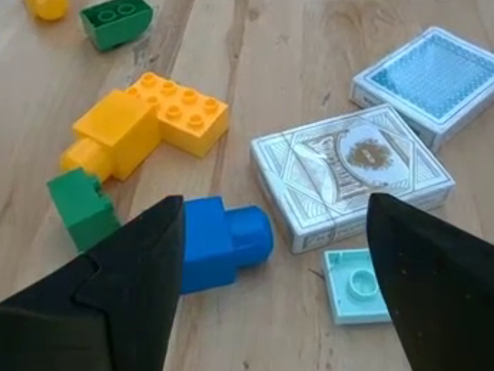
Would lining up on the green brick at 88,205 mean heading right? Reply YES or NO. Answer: NO
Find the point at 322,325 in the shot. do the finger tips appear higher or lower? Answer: higher
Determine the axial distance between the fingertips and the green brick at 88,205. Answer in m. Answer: roughly 0.098 metres
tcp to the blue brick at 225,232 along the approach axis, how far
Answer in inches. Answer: roughly 3.3 inches
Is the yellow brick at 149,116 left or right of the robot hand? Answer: left
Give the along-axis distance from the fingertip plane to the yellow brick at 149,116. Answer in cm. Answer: roughly 15.7 centimetres
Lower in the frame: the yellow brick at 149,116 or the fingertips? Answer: the fingertips
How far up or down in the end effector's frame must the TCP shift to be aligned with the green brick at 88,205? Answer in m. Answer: down: 0.054 metres
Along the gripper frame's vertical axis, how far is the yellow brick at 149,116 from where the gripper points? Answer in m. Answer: down: 0.030 metres
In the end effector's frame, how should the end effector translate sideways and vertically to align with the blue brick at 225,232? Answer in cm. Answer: left: 1.3 centimetres, then down: 6.0 centimetres
